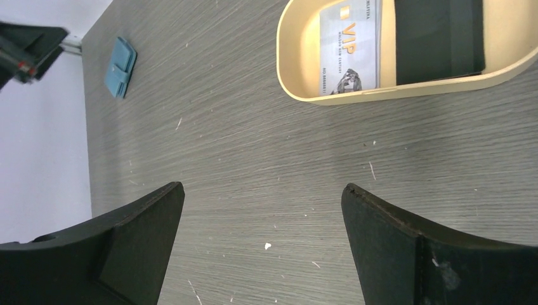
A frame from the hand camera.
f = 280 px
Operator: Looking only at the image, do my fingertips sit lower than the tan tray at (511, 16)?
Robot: Yes.
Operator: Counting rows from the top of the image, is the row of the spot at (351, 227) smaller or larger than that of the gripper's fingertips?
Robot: The row number is larger for the spot at (351, 227).
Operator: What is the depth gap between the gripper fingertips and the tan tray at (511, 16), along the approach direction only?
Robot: Still 0.105 meters.
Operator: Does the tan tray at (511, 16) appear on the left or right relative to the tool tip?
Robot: Right, I think.
